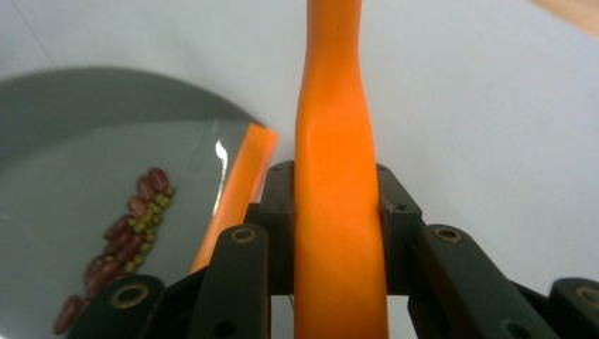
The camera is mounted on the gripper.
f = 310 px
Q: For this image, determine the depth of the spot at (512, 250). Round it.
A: 0.15 m
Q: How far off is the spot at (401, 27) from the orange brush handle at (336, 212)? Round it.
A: 0.19 m
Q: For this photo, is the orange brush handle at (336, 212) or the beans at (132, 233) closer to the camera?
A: the orange brush handle
